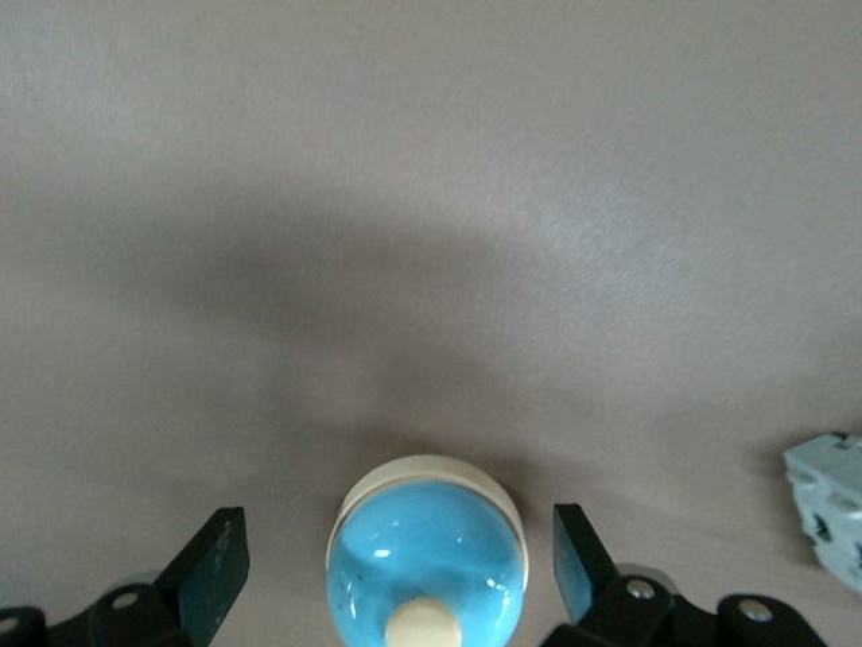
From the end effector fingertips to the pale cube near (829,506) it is 126 mm.
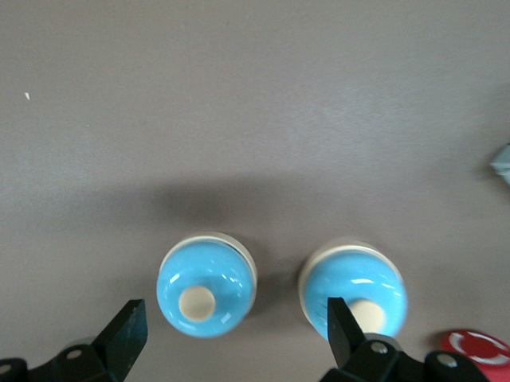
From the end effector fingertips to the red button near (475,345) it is 149 mm.
